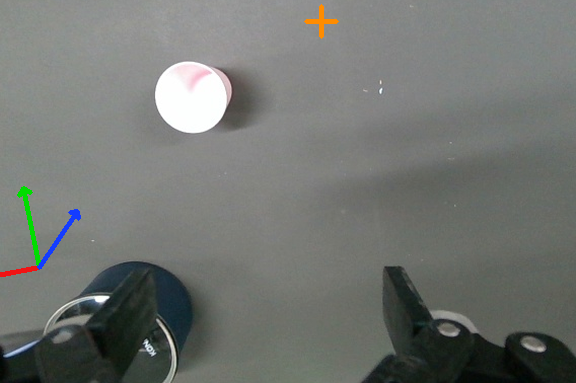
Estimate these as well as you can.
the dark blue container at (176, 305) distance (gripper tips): 0.429 m.
